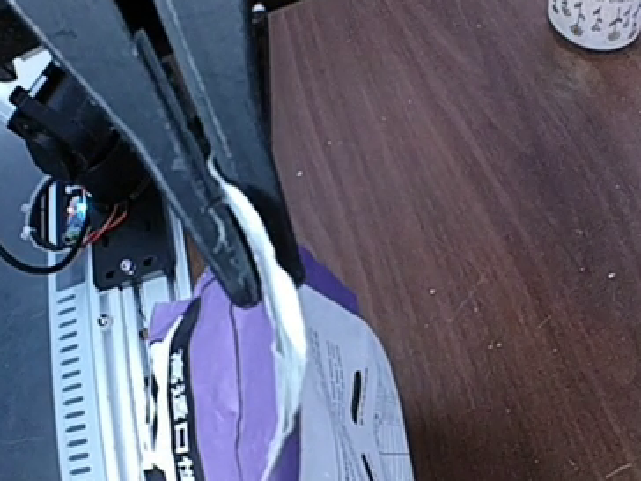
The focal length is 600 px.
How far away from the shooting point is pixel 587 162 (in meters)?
0.418

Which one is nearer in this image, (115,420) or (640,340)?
(640,340)

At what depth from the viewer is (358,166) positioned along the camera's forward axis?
1.506 ft

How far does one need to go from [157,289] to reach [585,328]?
0.309 m

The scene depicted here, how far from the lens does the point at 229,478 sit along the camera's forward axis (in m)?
0.118

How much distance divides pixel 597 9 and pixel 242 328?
428 mm

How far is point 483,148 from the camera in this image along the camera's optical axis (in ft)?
1.451

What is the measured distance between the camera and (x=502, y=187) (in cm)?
42.5

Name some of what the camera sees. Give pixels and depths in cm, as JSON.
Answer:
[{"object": "bag", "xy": [233, 414], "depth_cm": 12.0}]

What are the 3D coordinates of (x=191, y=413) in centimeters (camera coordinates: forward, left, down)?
(13.4, 3.0, 4.1)

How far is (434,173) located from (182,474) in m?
0.346

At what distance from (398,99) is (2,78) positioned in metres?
0.304

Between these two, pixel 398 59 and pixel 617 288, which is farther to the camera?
pixel 398 59

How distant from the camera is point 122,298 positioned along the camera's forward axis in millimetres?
445

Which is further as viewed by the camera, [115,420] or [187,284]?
[187,284]

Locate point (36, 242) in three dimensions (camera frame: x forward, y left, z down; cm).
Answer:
(49.0, 25.2, 0.2)

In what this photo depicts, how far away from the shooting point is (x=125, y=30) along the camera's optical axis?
0.091 meters

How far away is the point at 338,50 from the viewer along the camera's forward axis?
0.519 meters
